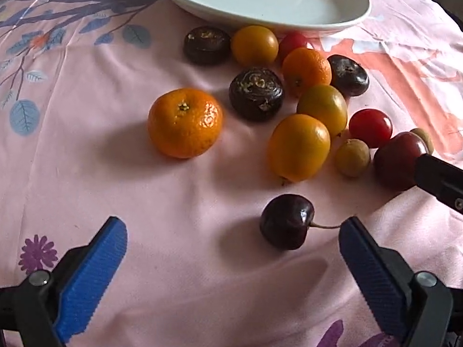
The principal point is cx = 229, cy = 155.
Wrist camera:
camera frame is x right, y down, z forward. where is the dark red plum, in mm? (104, 13, 161)
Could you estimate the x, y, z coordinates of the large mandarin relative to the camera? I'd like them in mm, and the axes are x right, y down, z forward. (-26, -10, 159)
